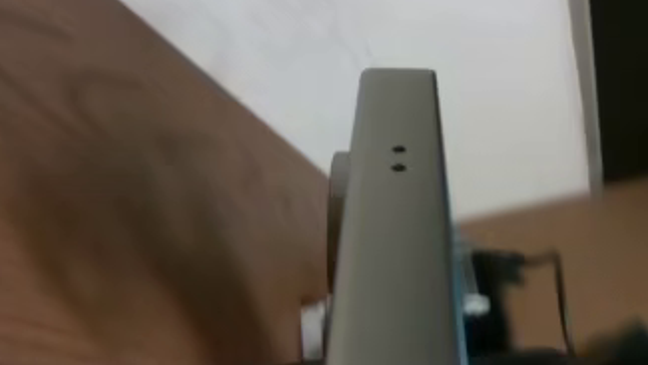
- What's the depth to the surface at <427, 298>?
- 7.9 centimetres.
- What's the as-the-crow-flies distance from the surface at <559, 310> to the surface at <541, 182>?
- 21.0 centimetres.
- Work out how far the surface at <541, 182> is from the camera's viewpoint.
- 103.8 centimetres.
